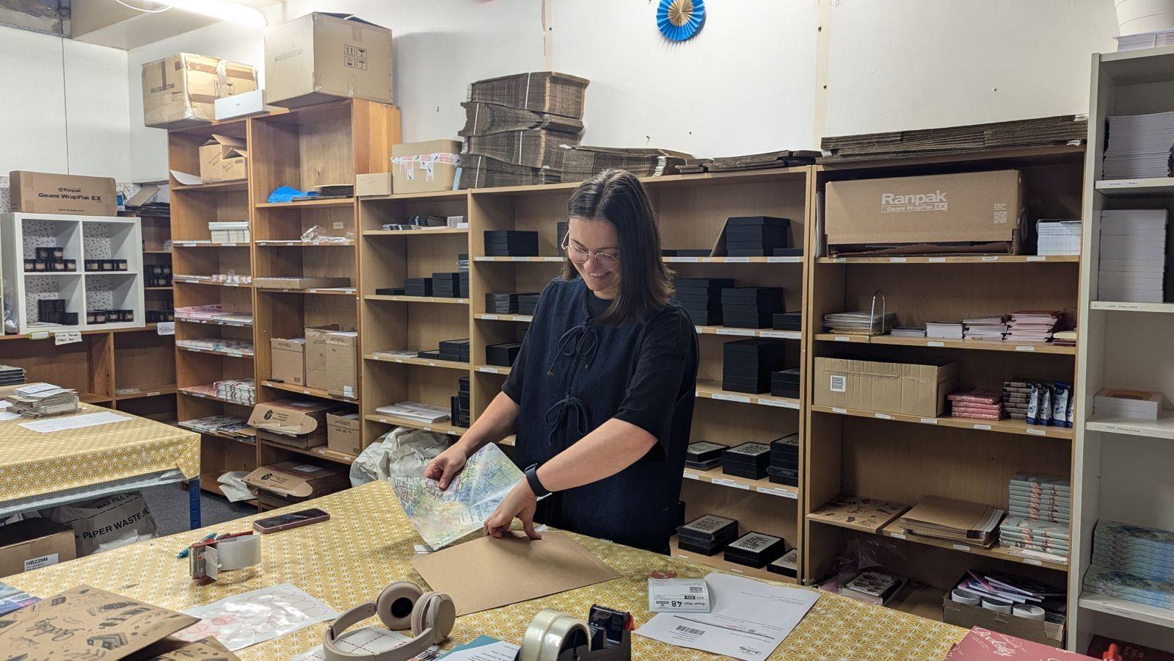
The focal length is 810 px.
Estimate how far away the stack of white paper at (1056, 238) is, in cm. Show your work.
Opposite edges: (1036, 238), (1081, 238)
True size: about 13.5 cm
Apparent size = 1081 - 1036 = 45 px
Depth = focal length * true size / apparent size = 810 * 13.5 / 45 = 243.0 cm
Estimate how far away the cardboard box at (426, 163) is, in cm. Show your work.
Opposite edges: (390, 159), (460, 159)
True size: about 34.4 cm
Apparent size = 460 - 390 = 70 px
Depth = focal length * true size / apparent size = 810 * 34.4 / 70 = 398.1 cm
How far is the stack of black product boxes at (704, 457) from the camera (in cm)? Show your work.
Opposite edges: (687, 447), (729, 447)
True size: about 16.7 cm
Apparent size = 729 - 687 = 42 px
Depth = focal length * true size / apparent size = 810 * 16.7 / 42 = 322.1 cm
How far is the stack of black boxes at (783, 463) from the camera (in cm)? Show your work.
Opposite edges: (794, 433), (792, 486)
True size: about 19.8 cm
Apparent size = sqrt((794 - 792)^2 + (486 - 433)^2) = 53 px
Depth = focal length * true size / apparent size = 810 * 19.8 / 53 = 302.6 cm
